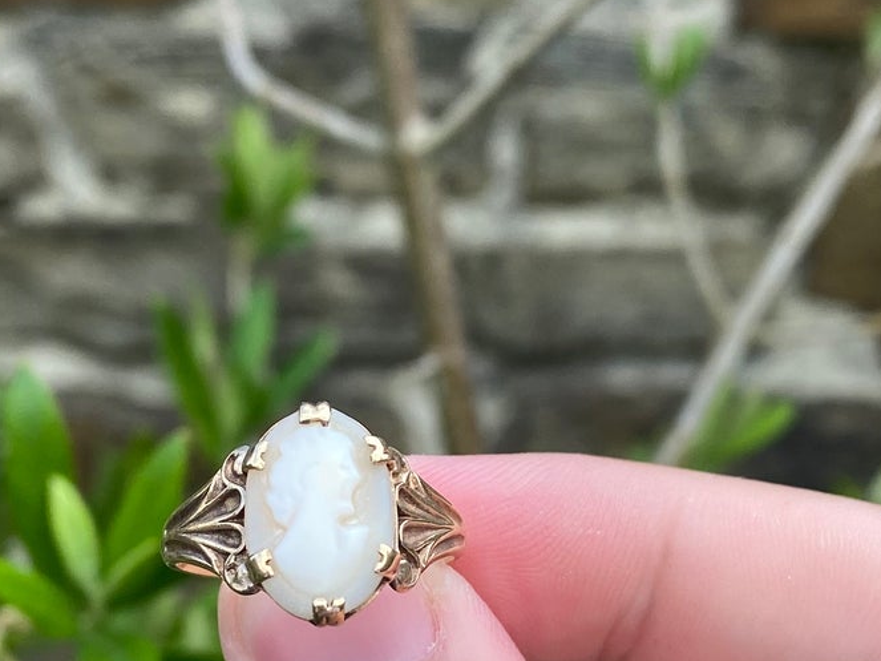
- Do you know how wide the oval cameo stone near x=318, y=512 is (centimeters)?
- Approximately 1.0 centimeters
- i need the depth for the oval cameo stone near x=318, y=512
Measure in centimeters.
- Approximately 13.5 centimeters
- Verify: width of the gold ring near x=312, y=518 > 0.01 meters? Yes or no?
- Yes
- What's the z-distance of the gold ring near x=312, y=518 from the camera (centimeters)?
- Approximately 13.5 centimeters
